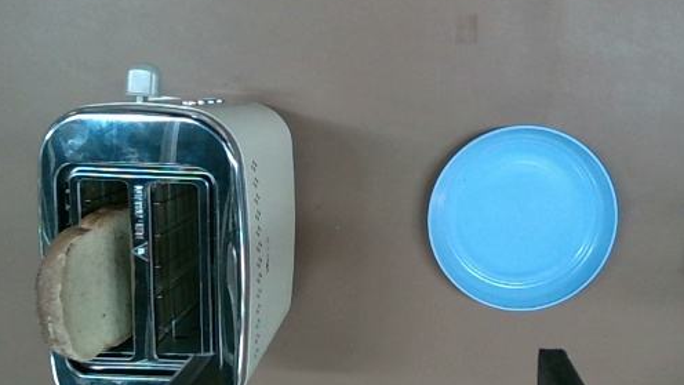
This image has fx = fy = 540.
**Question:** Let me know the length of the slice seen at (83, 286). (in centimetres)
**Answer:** 10.1 centimetres

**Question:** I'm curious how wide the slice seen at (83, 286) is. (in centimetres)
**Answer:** 6.7 centimetres

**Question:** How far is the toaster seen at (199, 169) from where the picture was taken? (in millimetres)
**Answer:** 385 millimetres

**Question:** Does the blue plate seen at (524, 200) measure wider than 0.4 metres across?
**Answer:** No

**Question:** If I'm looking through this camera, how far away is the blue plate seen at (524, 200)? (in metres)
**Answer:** 0.571 metres

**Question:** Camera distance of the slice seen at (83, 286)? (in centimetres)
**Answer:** 37.4 centimetres

